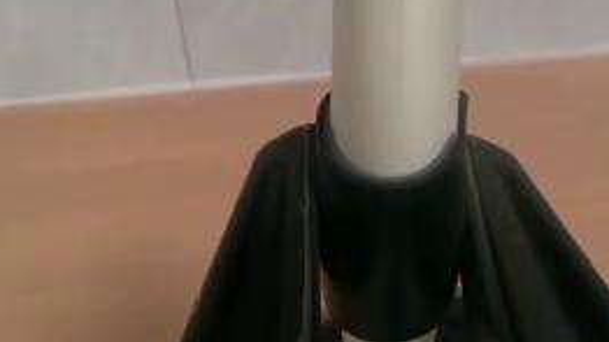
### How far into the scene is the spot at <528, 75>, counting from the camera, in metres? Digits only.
0.64

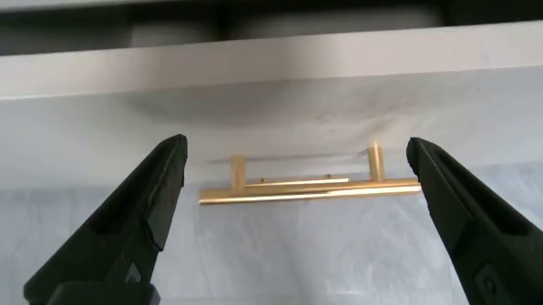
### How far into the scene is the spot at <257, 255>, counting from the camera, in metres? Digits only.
0.64

